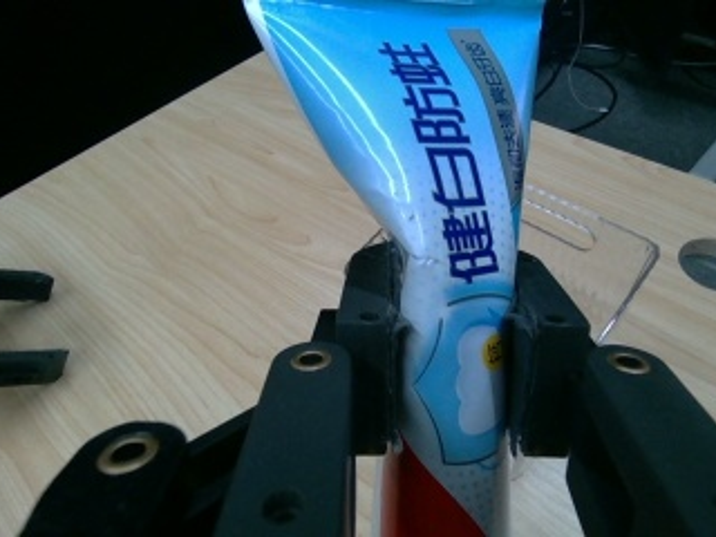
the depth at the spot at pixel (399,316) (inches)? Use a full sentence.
Relative to the camera, the spot at pixel (399,316) sits at a depth of 3.3 in.

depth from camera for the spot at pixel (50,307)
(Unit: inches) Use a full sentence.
The depth of the spot at pixel (50,307) is 15.4 in.

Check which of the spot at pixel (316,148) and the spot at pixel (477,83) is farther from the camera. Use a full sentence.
Between the spot at pixel (316,148) and the spot at pixel (477,83), the greater distance from the camera belongs to the spot at pixel (316,148).

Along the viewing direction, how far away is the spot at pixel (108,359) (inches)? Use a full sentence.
In camera coordinates, the spot at pixel (108,359) has a depth of 13.8 in.

